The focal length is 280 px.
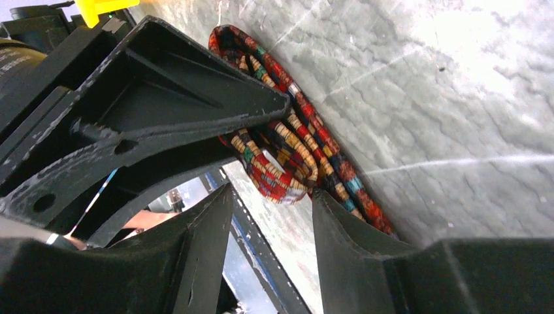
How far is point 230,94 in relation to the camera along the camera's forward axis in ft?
0.460

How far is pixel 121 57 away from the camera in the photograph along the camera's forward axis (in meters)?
0.122

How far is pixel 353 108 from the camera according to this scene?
0.405 feet

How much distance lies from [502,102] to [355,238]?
0.055 m

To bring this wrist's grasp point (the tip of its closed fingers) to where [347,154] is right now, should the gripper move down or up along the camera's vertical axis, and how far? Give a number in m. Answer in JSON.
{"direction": "up", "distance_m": 0.019}

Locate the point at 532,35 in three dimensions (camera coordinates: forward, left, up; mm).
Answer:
(66, -59, 28)

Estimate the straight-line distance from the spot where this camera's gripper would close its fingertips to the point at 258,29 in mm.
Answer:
89

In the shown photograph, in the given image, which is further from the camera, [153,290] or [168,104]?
[168,104]

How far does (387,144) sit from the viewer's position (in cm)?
11.6

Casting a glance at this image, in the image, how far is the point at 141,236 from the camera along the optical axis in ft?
0.268

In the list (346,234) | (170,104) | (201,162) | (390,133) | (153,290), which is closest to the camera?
(153,290)

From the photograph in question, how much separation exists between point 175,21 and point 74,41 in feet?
0.503

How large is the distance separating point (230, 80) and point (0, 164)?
0.309ft

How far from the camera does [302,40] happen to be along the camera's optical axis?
0.131 m

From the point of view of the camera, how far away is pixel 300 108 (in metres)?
0.145

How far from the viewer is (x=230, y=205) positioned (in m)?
0.143

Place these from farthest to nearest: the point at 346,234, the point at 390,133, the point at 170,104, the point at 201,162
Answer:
the point at 201,162
the point at 170,104
the point at 390,133
the point at 346,234

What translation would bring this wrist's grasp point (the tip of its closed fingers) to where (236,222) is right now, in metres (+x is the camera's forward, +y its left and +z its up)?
(0.230, 0.056, -0.071)

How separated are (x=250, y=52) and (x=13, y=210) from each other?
0.123 m

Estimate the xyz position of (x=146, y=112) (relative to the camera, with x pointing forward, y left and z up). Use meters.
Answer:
(0.128, 0.062, 0.019)

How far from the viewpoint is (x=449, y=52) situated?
0.082 meters

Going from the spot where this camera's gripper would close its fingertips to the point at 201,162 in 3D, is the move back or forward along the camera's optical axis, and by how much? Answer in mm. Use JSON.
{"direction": "forward", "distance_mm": 19}

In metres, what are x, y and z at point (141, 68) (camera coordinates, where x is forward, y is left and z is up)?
(0.129, 0.064, 0.040)

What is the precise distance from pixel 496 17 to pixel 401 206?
0.078 m

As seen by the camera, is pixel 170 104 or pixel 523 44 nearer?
pixel 523 44

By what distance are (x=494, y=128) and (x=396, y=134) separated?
0.109ft

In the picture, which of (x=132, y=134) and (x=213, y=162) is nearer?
(x=132, y=134)
